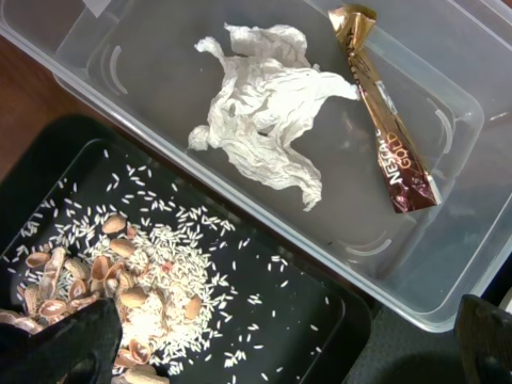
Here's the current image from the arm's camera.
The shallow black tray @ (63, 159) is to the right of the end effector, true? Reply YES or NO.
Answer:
NO
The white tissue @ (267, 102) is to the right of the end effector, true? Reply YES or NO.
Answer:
NO
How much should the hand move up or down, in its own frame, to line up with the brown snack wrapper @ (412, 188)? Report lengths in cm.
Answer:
down by 4.4 centimetres
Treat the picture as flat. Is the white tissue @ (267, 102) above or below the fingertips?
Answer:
above
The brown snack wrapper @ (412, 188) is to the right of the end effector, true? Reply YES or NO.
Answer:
YES
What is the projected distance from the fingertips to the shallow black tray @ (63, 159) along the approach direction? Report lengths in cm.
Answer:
18.0 centimetres
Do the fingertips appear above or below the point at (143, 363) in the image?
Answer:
above
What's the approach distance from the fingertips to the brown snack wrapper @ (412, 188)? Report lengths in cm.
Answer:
17.4 centimetres
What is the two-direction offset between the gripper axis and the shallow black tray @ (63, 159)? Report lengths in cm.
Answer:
left by 17.6 centimetres and down by 2.2 centimetres
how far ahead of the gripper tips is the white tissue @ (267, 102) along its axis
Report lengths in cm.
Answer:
17.9 centimetres
